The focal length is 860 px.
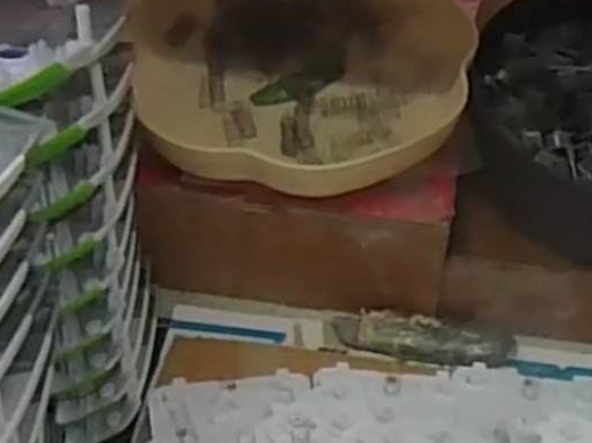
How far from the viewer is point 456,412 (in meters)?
0.440

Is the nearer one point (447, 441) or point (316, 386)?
point (447, 441)

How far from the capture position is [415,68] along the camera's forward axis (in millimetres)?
509

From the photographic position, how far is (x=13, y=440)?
0.337m

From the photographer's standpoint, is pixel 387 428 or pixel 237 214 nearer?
pixel 387 428

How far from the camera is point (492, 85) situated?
50.2 cm

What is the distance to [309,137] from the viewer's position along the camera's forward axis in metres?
0.474

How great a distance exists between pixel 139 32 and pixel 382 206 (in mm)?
186

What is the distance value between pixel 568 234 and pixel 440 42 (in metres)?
0.141

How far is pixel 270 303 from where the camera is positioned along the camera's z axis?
0.526m

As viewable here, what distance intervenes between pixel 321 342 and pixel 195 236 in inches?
3.74

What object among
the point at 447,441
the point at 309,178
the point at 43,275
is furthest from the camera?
the point at 309,178

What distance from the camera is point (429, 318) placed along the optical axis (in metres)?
0.498

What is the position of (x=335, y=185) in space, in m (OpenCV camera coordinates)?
(0.021, -0.019, 0.439)

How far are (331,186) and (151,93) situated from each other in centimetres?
12.5

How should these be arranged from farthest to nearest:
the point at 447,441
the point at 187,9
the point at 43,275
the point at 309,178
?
1. the point at 187,9
2. the point at 309,178
3. the point at 447,441
4. the point at 43,275

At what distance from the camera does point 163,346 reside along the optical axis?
1.653ft

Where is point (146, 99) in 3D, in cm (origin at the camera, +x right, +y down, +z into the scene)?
(-8.2, -6.8, 49.2)

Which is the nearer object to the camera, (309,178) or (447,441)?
(447,441)

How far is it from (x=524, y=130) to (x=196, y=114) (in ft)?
0.618

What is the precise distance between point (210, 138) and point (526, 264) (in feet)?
0.613

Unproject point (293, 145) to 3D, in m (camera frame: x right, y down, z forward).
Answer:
(-0.001, -0.041, 0.469)

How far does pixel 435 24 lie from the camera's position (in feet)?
1.694
